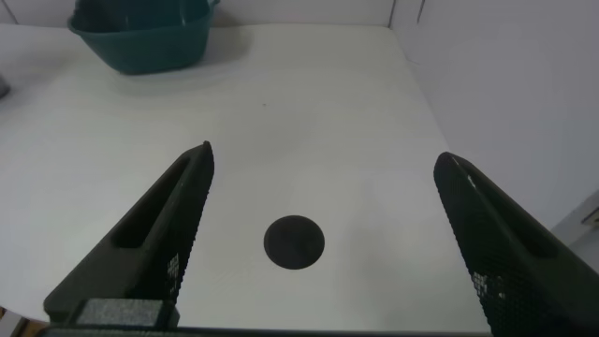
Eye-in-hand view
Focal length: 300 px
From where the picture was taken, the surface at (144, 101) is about 46 cm away.
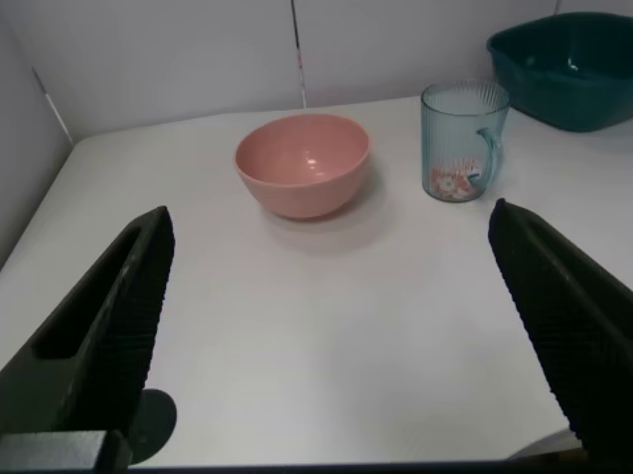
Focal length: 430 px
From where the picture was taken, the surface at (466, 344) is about 35 cm away.
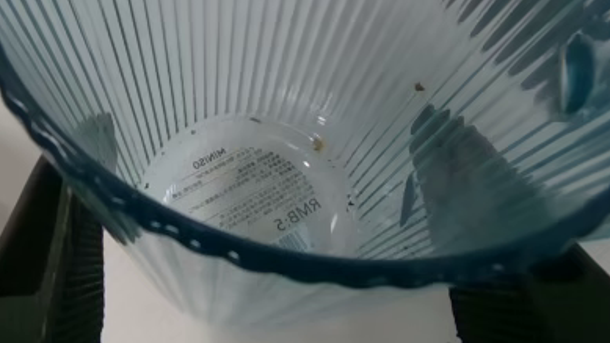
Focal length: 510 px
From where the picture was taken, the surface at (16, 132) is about 23 cm away.
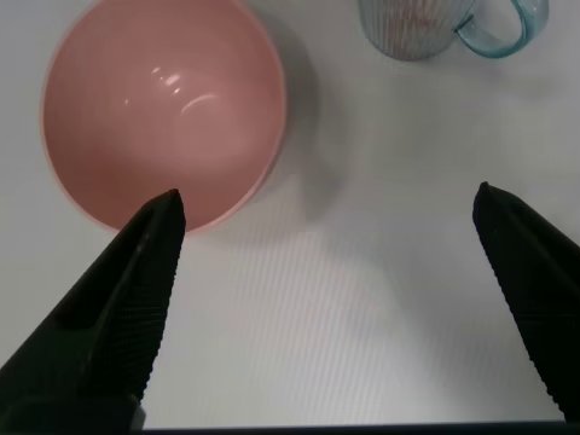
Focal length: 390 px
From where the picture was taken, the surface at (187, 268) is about 29 cm away.
